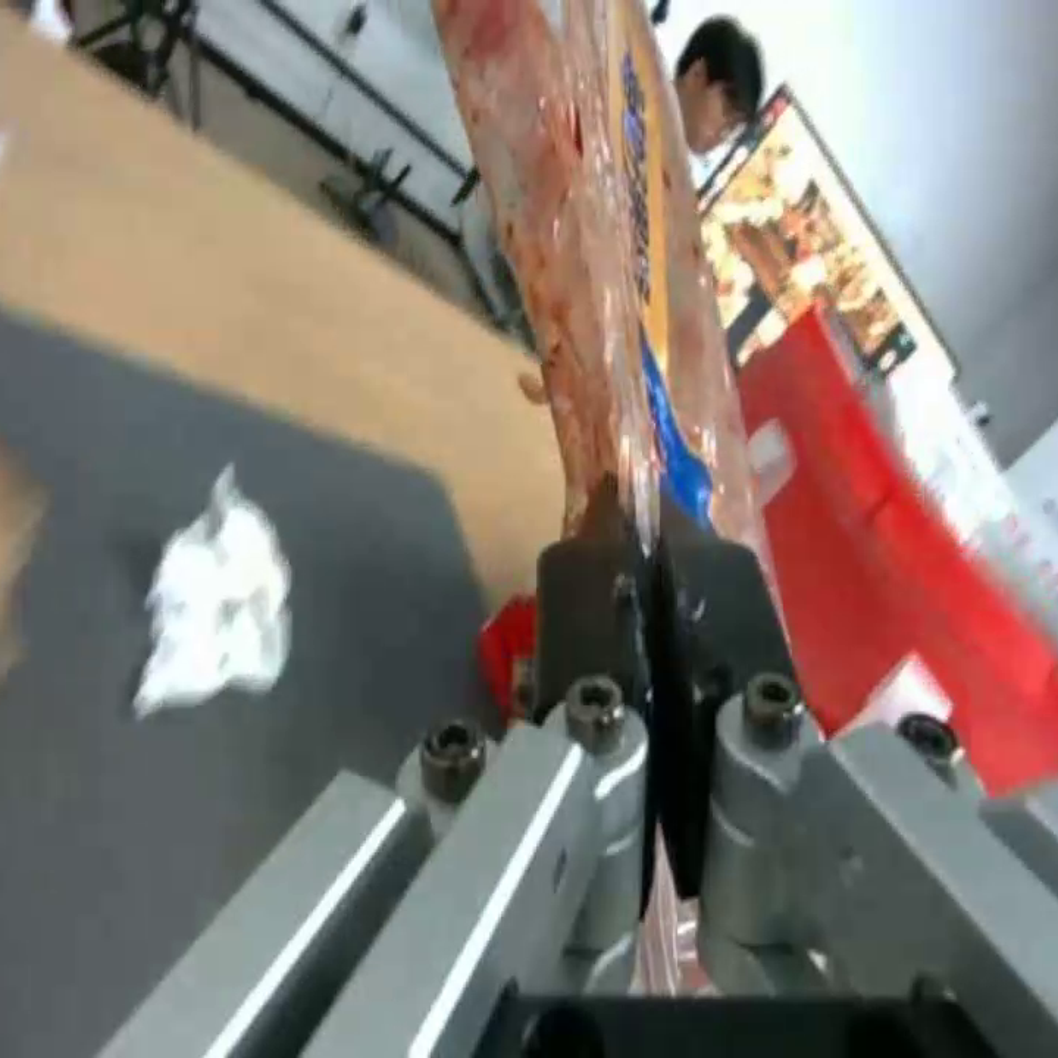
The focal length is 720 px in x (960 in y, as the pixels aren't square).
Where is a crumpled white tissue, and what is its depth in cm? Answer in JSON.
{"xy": [212, 612], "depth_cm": 34.2}
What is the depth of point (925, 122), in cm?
426.9
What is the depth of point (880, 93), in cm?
400.0
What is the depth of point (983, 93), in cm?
432.5
